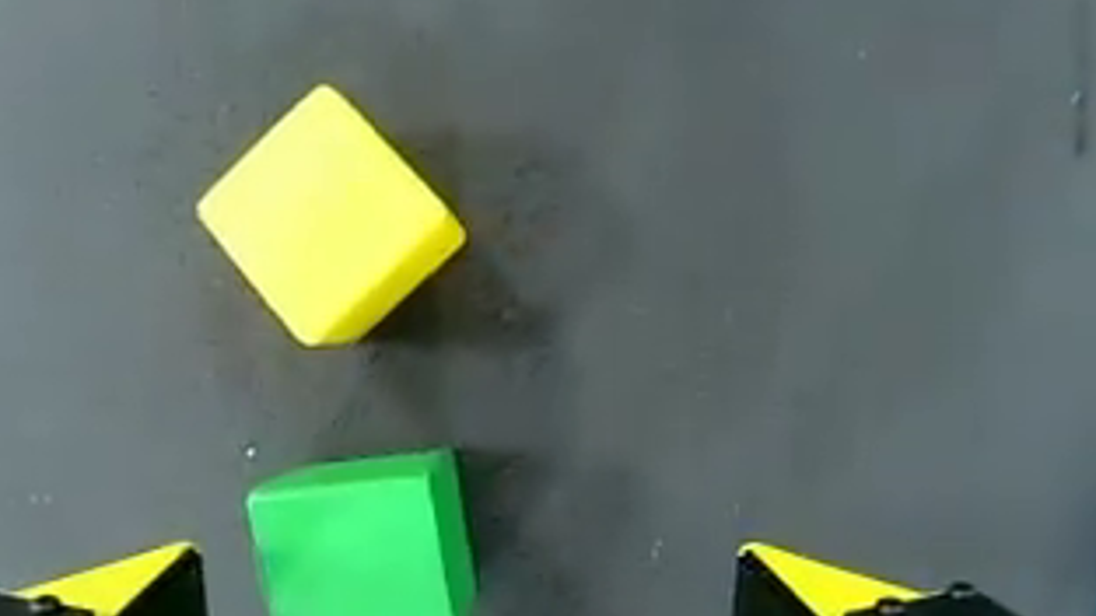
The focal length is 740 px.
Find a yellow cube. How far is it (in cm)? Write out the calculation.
Position in the image: (320, 215)
Edges: (257, 285), (398, 158)
Span in pixels = sqrt((398 - 257)^2 + (285 - 158)^2) = 190 px
True span: about 2.8 cm
Depth = focal length * true span / span in pixels = 740 * 2.8 / 190 = 10.9 cm
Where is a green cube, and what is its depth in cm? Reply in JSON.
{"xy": [358, 540], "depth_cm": 10.4}
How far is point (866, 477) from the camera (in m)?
0.127
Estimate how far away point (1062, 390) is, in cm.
12.3
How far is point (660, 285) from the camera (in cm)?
13.3
